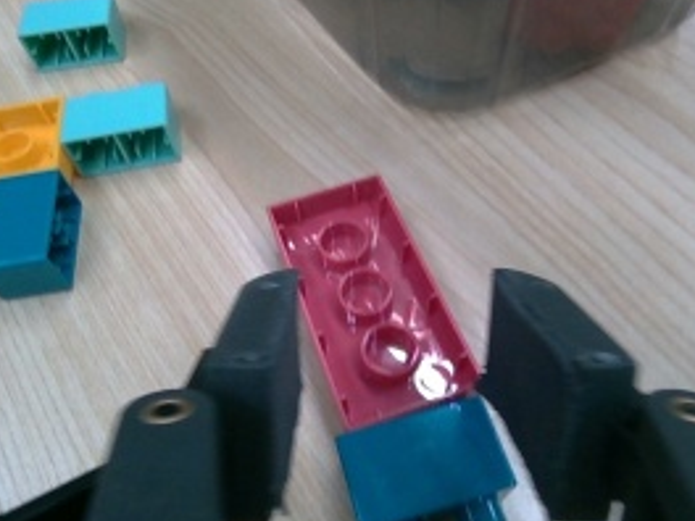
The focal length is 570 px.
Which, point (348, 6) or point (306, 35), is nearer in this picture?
point (348, 6)

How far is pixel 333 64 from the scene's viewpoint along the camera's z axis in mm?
202

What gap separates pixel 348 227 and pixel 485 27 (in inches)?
2.59

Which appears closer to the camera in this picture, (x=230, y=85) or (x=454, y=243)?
(x=454, y=243)

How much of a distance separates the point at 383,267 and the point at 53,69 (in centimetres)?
14.8

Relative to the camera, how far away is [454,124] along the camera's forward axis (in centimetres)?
18.2

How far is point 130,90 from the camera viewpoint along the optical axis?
177 mm

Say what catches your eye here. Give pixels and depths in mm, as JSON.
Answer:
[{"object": "dark teal brick", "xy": [425, 467], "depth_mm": 110}, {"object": "flat red brick", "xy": [372, 293], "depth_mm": 140}]

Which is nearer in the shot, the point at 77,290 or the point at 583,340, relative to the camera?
the point at 583,340

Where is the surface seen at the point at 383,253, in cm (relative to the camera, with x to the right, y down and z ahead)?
(0.9, -0.2, 15.3)

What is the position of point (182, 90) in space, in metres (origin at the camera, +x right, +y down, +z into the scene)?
(-0.056, -0.058, 0.199)

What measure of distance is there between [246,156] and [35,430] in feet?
0.314

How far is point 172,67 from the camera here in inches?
8.12

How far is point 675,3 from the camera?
188 mm

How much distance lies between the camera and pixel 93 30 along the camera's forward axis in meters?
0.208

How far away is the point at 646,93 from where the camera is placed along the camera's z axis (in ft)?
0.613

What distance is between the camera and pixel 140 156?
0.583 ft

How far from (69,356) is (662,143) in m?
0.179
